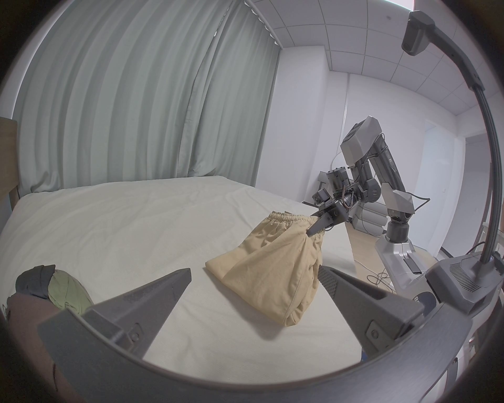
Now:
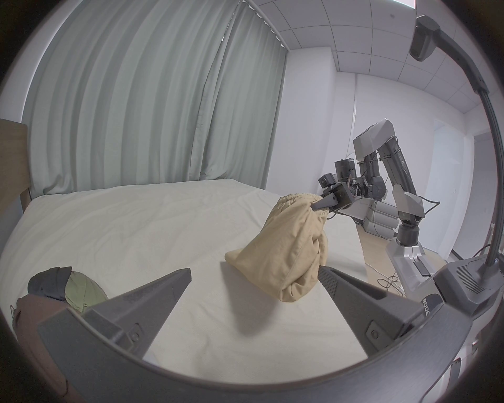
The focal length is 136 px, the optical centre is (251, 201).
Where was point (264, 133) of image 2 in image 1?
[255, 130]
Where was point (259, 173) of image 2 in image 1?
[249, 170]
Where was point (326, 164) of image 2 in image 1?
[315, 162]
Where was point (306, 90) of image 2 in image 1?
[298, 88]
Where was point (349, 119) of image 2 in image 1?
[340, 118]
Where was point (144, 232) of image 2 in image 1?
[128, 230]
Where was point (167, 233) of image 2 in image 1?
[151, 230]
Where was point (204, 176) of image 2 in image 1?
[192, 173]
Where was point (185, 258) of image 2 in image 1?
[168, 256]
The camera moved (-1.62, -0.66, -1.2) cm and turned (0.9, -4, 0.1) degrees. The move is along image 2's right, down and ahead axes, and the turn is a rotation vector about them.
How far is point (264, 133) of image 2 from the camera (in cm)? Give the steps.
Match in image 1: (255, 130)
Lens distortion: too large to triangulate
Depth by eye ≈ 195.8 cm
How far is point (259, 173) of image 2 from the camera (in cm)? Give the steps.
Match in image 1: (249, 170)
Lens distortion: small
With the camera's turn undone = (249, 170) rotated by (-0.9, 4, -0.1) degrees = (258, 172)
Shift in x = 258 - 259 = -1 px, too small to triangulate
Depth by eye ≈ 220.8 cm
